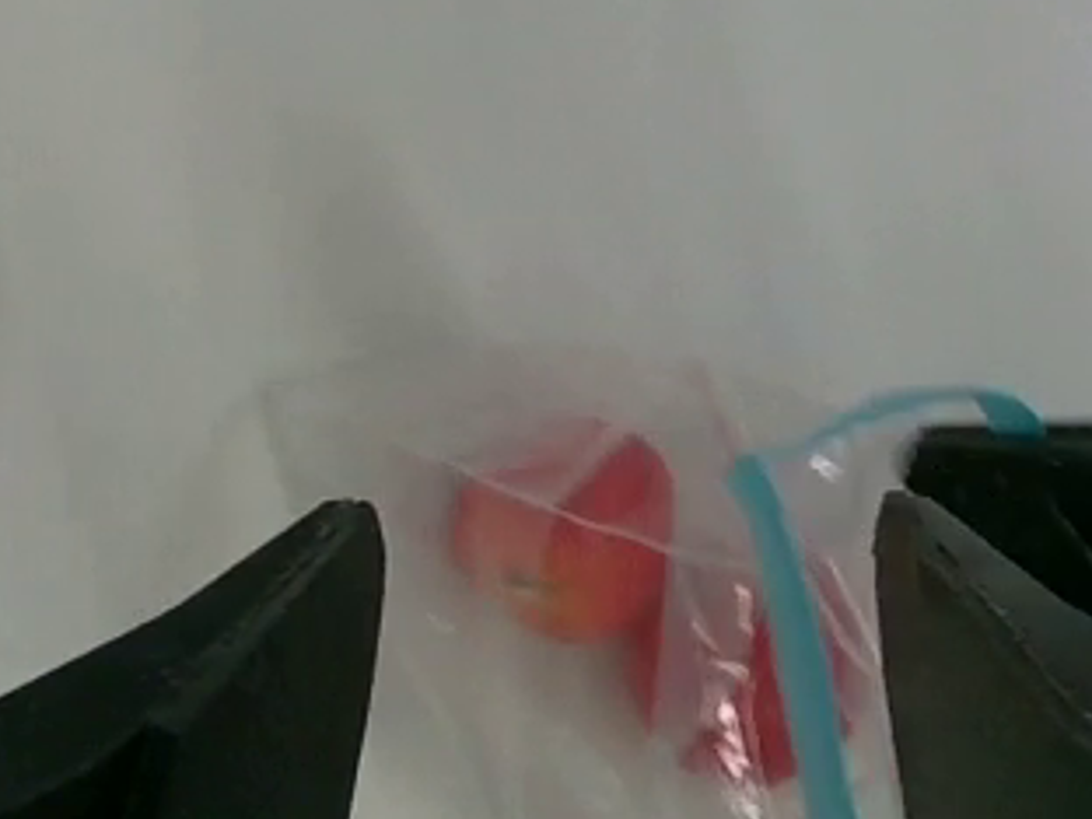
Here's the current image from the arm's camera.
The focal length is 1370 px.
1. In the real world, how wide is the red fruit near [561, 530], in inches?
2.8 inches
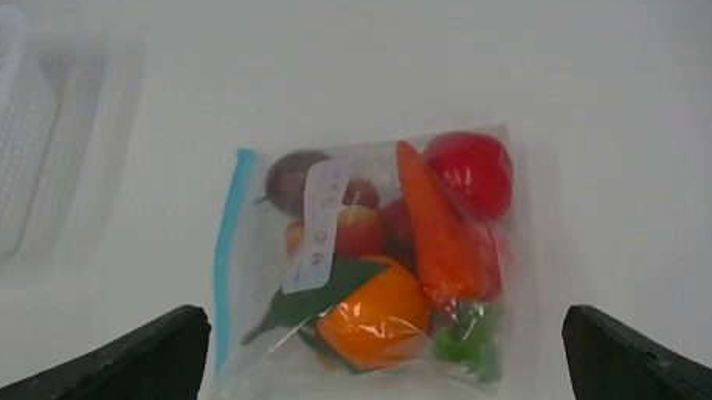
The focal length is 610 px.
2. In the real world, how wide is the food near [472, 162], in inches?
2.9 inches
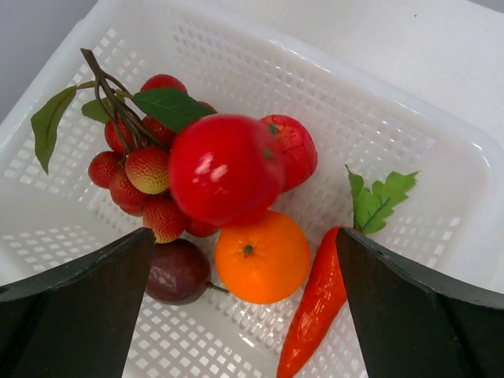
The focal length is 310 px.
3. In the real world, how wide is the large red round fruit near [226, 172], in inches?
3.0 inches
